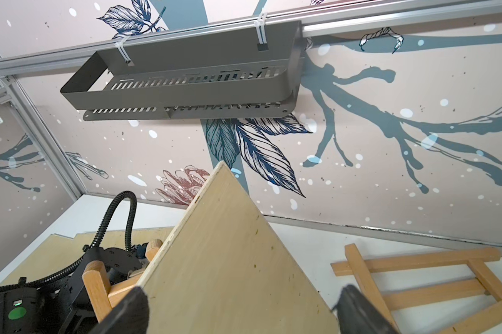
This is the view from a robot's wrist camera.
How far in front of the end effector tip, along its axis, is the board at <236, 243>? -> 13.9 centimeters more.
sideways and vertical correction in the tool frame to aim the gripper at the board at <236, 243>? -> The gripper should go 0.9 centimeters to the left and 11.2 centimeters down.
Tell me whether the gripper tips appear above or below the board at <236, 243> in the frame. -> The gripper tips appear below the board at <236, 243> in the frame.
